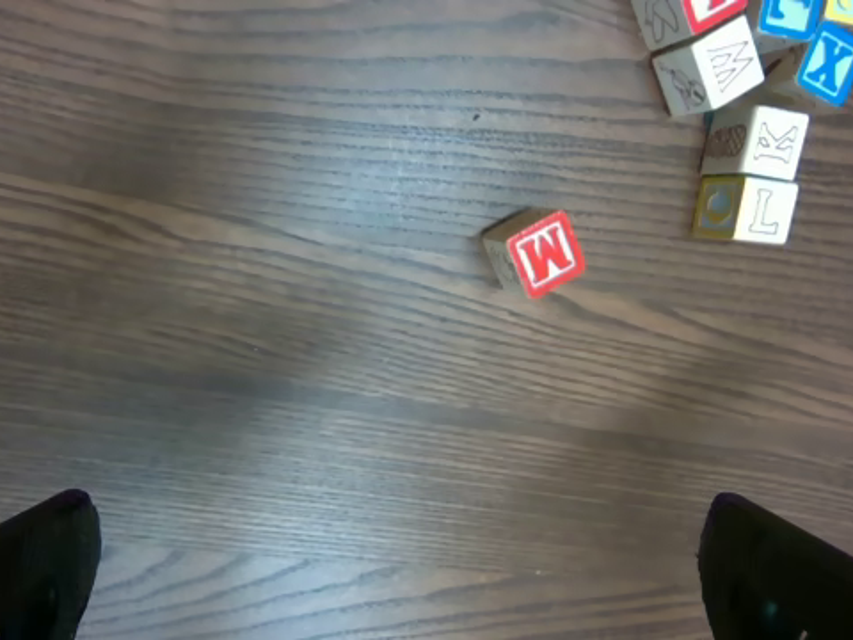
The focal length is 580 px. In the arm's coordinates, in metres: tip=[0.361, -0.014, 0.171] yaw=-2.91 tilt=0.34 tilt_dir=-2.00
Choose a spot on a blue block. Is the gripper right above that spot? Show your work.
Blue block: pixel (837, 50)
Spot straight below the gripper: (306, 321)
Error right in the picture ≈ 0.239 m
Error up in the picture ≈ 0.125 m
Picture right, in the arm's axes = (cos(yaw), sin(yaw)) = (cos(-2.91), sin(-2.91)) = (-0.973, -0.230)
Picture up, in the arm's axes = (-sin(yaw), cos(yaw)) = (0.230, -0.973)
Move = error right × picture right + error up × picture up = 0.239 × (-0.973, -0.230) + 0.125 × (0.230, -0.973) = (-0.204, -0.177) m
Goal = tip + move = (0.361, -0.014) + (-0.204, -0.177) = (0.157, -0.191) m
Length of the move = √((-0.204)² + (-0.177)²) = 0.270 m
Lined up (within 0.02 m)? 0.270 ≥ 0.02, so no
